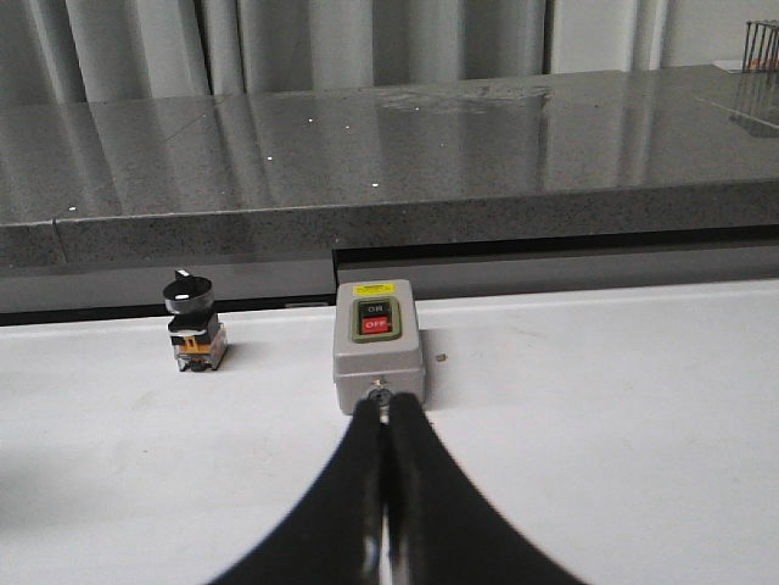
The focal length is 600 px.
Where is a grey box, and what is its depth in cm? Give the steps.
Location: (379, 341)
Endpoints: (333, 351), (422, 336)
Apparent size = √((422 - 333)² + (351 - 336)²) = 90 px
Physical size ≈ 5.8 cm
Distance from the camera = focal length × physical size / apparent size = 600 × 5.8 / 90 = 38.7 cm
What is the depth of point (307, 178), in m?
0.56
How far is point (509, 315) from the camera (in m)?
0.50
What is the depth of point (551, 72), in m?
1.04
